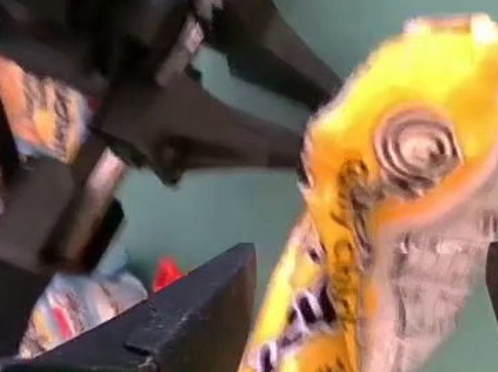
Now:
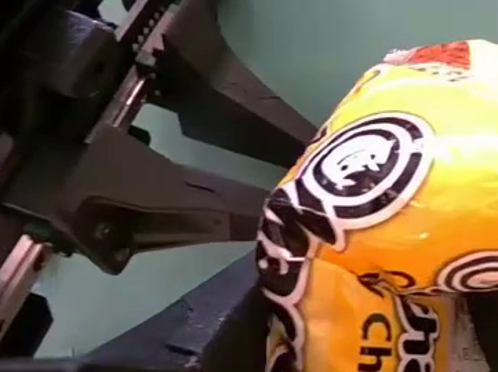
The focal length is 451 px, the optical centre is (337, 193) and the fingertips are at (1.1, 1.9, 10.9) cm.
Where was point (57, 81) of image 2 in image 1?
[141, 35]
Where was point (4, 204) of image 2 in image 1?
[102, 130]
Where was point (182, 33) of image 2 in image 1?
out of view
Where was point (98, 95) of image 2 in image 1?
[168, 43]
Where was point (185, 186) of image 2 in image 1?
[237, 126]
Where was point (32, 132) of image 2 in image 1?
[118, 72]
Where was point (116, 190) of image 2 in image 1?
[183, 125]
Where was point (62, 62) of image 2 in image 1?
[146, 20]
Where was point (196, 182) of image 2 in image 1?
[246, 124]
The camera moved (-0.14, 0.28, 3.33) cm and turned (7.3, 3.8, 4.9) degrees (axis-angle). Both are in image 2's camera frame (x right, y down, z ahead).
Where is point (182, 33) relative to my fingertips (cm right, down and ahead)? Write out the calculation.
Same point in image 1: out of view, so can't triangulate
Depth ≈ 13.9 cm
Right of the camera = (x - centre x) × depth / focal length = (182 - 337) × 13.9 / 451 = -4.8 cm
Down from the camera = (y - centre y) × depth / focal length = (33 - 193) × 13.9 / 451 = -4.9 cm
From the fingertips = (right, down, depth) - fingertips = (-4.8, -4.9, 13.9) - (1.1, 1.9, 10.9) = (-5.9, -6.8, 3.0) cm
Would the fingertips close on that exact spot? no
